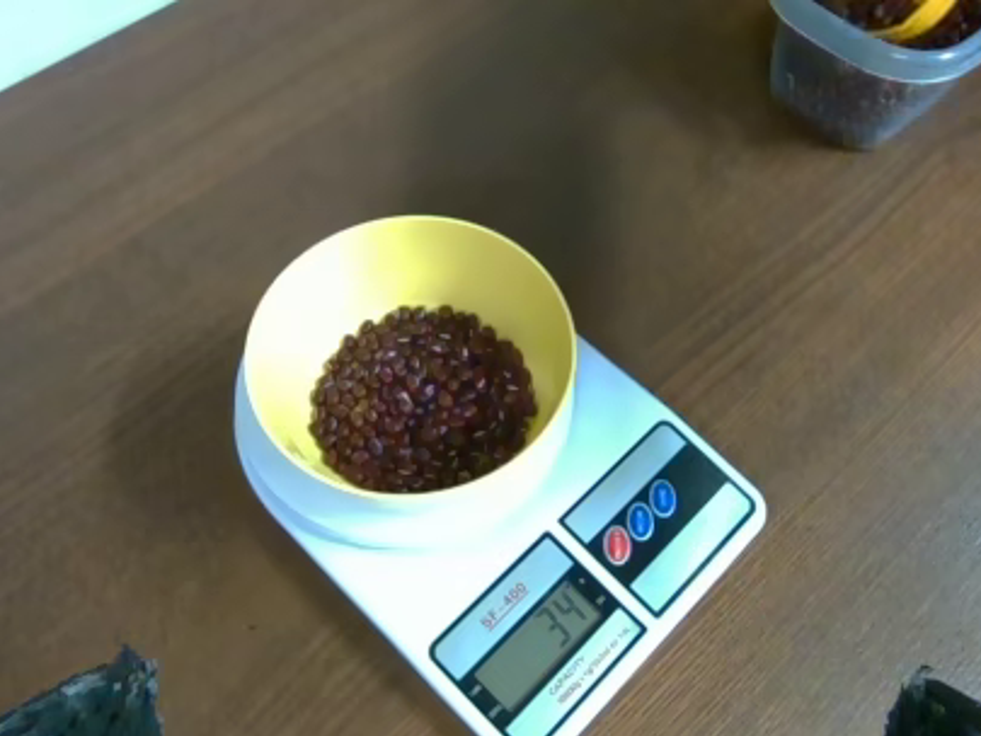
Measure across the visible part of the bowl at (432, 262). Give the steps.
Physical size ~ 12.9 cm
Opposite edges: (409, 216), (409, 545)
Size in the image = 545 - 216 = 329 px
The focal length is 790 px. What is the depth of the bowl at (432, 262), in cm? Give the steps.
Depth = focal length * physical size / size in the image = 790 * 12.9 / 329 = 31.0 cm
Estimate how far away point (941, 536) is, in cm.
34.9
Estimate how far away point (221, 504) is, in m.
0.346
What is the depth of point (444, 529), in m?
0.304
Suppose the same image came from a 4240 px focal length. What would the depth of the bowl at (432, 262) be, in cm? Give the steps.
Depth = focal length * physical size / size in the image = 4240 * 12.9 / 329 = 166.2 cm
